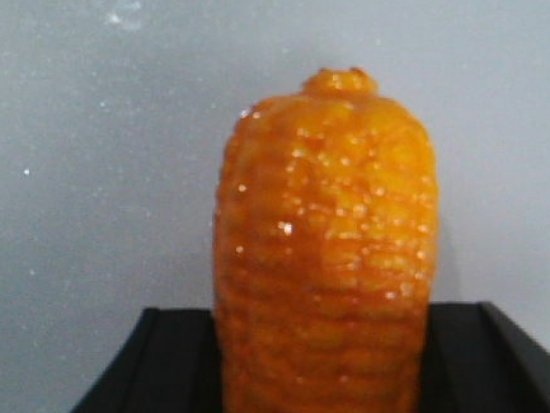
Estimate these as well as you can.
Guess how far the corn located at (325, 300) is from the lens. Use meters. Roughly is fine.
The depth is 0.10m.
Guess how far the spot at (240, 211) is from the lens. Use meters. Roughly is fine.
The depth is 0.10m.
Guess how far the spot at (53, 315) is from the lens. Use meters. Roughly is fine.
The depth is 0.15m.
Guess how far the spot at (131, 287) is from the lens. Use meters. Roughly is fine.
The depth is 0.15m.
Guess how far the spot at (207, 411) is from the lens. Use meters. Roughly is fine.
The depth is 0.10m.
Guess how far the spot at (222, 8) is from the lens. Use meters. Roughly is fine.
The depth is 0.15m.
